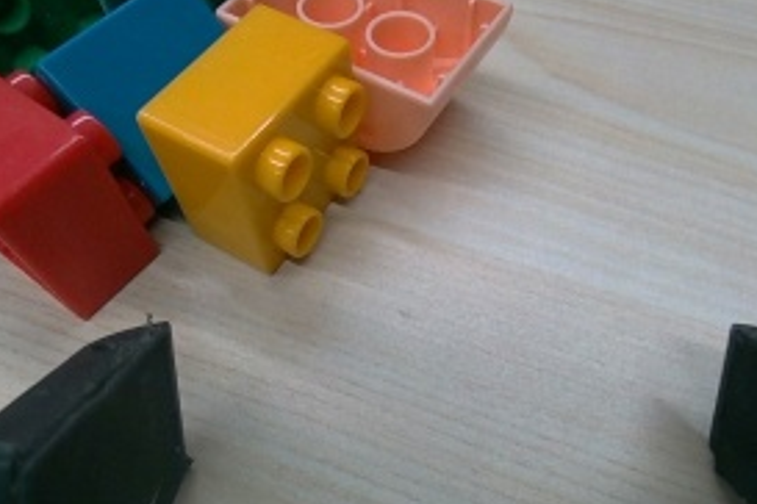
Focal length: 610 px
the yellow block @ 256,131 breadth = 40 millimetres.
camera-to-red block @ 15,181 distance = 86 millimetres.
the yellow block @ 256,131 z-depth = 89 millimetres.
